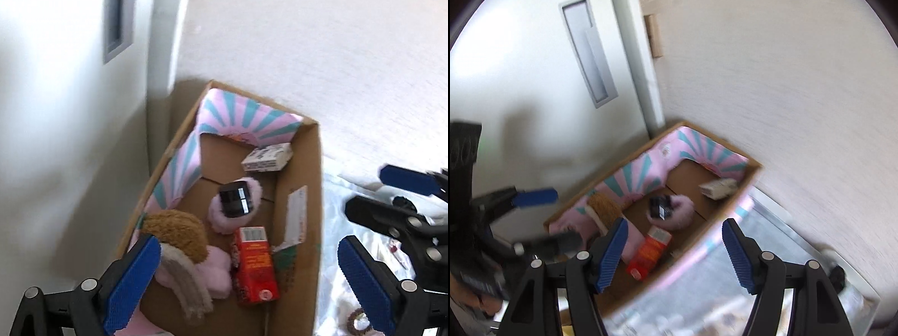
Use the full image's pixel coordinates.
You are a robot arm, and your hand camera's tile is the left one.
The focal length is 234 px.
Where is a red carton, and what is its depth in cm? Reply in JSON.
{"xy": [255, 269], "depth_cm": 24.9}
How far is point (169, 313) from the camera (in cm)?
22.6
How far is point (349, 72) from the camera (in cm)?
25.4
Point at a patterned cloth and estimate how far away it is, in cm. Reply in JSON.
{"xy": [234, 114], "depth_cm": 32.7}
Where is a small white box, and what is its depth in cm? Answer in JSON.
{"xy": [267, 156], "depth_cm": 34.5}
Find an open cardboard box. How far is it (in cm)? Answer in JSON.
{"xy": [318, 229], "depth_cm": 23.9}
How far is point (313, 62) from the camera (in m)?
0.256
